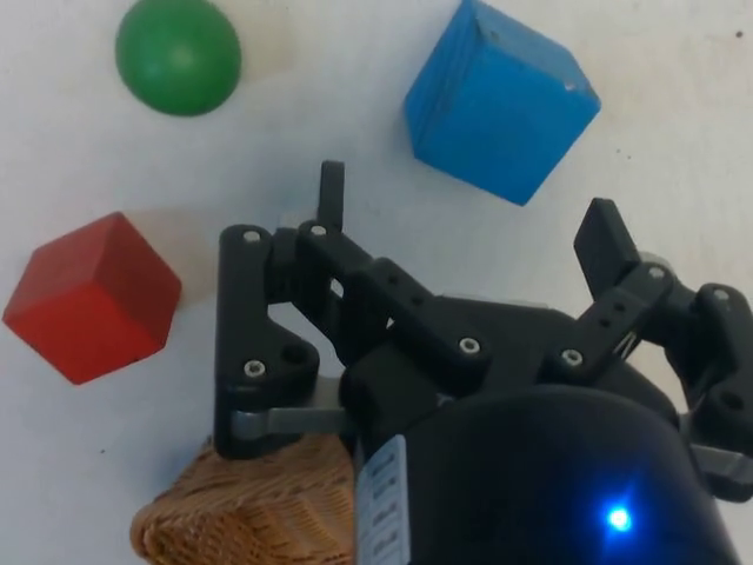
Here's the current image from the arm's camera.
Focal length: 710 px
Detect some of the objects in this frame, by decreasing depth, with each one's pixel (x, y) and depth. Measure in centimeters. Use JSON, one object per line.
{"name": "brown wicker basket", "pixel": [294, 504], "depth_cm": 45.9}
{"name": "red cube", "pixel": [94, 300], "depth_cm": 29.9}
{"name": "blue cube", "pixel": [497, 104], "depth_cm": 24.7}
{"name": "green ball", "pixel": [177, 57], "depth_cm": 24.3}

